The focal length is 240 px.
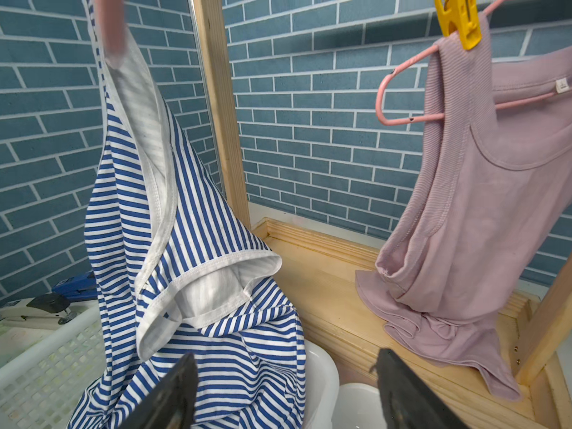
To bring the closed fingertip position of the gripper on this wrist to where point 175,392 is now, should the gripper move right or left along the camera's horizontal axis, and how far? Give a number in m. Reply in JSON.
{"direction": "left", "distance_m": 0.033}

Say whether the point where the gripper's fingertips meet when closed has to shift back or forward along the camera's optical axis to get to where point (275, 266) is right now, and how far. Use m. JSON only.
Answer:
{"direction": "forward", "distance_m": 0.157}

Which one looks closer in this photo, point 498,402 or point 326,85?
point 498,402

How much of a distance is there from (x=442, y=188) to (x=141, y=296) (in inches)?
11.50

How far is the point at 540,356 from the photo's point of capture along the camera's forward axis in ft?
0.994

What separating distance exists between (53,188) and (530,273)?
1069 mm

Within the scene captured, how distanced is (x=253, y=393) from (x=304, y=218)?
1.879 feet

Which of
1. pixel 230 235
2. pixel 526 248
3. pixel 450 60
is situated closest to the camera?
pixel 450 60

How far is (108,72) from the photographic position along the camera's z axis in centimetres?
18.1

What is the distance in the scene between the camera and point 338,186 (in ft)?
2.391

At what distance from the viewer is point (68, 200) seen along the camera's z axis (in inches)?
22.61

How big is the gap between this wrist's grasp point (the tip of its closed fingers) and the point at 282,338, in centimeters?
16.6

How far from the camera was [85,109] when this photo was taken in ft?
1.863

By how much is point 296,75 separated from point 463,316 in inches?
24.60

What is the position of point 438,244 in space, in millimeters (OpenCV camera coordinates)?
(168, 31, 269)

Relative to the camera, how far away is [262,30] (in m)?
0.667

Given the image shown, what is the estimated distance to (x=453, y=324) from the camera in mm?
381

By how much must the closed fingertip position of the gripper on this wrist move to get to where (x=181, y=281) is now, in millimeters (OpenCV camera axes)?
(-92, 2, 118)

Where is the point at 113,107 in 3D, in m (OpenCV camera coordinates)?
(-0.139, -0.080, 0.194)

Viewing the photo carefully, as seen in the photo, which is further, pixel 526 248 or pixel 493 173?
pixel 526 248

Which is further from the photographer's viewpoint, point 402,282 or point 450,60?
point 402,282

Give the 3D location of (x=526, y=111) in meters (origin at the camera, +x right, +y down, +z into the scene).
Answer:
(0.235, -0.094, 0.244)

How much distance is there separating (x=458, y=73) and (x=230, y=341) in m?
0.293

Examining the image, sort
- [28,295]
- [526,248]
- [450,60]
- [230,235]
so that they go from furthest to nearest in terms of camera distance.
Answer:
[28,295] > [526,248] > [230,235] > [450,60]

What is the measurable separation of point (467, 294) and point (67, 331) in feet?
1.772

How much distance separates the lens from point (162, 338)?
0.211 metres

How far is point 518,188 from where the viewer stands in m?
0.259
